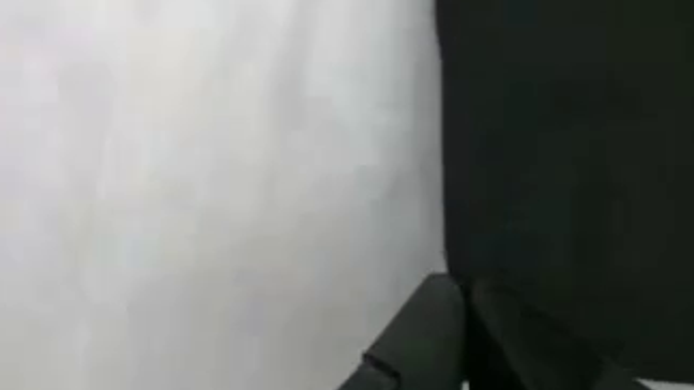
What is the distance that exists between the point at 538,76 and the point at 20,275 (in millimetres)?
113

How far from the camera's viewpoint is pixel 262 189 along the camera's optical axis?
14.5 cm

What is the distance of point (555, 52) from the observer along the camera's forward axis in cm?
13.7

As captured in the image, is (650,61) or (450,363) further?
(650,61)

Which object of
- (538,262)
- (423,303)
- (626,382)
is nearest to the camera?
(626,382)

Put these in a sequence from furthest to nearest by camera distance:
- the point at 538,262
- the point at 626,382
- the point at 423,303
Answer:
the point at 538,262 → the point at 423,303 → the point at 626,382

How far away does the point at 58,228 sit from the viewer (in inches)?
5.81

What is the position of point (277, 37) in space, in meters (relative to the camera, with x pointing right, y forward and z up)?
(-0.014, 0.147, 0.033)

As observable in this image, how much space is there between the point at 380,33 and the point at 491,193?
0.041 metres

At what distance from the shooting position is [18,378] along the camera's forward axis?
0.146 metres

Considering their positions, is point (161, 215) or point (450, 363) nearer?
point (450, 363)

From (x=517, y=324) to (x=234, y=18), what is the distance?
0.310 feet

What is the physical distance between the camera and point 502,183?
0.136 meters

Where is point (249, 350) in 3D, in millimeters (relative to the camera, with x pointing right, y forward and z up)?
(-19, 143, -31)

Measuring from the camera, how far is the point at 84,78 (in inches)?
5.88

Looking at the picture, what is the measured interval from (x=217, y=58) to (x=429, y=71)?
4.5 centimetres

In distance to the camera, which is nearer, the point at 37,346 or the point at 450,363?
the point at 450,363

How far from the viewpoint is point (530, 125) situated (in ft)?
0.447

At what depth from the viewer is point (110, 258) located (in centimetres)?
14.6

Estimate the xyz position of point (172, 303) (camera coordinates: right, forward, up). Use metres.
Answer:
(-0.035, 0.145, -0.022)

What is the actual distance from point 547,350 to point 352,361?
0.225 feet

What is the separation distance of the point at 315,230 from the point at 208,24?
0.161 ft

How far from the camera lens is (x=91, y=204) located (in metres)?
0.147
